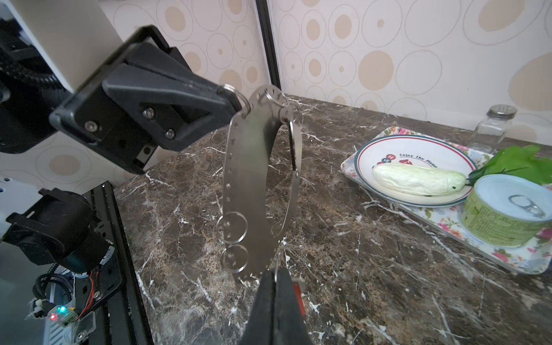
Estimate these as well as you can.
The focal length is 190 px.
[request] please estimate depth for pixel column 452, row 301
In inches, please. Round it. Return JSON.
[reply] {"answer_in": 9}
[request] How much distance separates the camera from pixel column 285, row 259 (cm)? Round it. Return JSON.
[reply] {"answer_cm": 32}
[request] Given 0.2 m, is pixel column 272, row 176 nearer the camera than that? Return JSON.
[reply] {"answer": false}
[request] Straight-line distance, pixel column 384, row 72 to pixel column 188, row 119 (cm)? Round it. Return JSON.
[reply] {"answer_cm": 61}
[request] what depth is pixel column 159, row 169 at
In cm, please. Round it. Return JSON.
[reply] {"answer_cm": 60}
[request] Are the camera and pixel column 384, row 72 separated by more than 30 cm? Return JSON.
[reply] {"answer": true}
